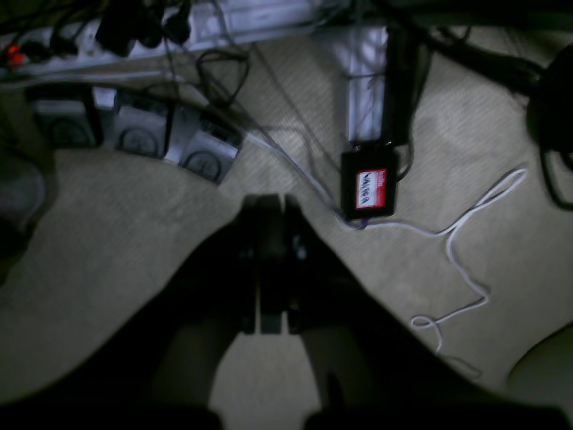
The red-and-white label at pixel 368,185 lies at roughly 24.5 inches from the camera.
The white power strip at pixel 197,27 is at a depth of 18.3 inches.
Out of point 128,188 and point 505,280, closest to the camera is point 128,188.
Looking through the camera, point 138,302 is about 34.1 inches away.
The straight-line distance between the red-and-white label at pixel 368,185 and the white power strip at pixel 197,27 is 15.3 inches.
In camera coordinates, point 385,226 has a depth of 31.8 inches.
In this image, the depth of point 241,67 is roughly 22.6 inches.
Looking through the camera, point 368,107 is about 22.7 inches away.
